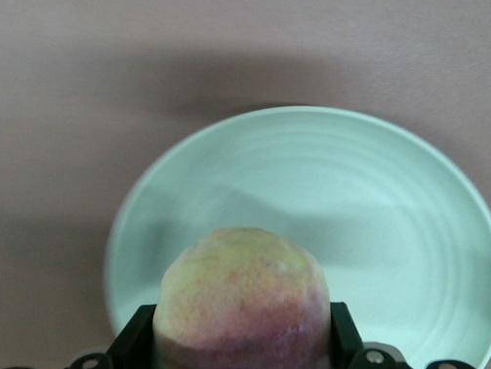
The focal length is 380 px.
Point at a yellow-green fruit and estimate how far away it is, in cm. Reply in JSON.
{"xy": [243, 314], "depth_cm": 12.5}
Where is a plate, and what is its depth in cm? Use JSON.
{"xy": [387, 197], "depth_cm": 21.2}
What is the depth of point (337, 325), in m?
0.135
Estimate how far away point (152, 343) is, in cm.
13.8
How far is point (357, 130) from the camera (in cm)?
19.8
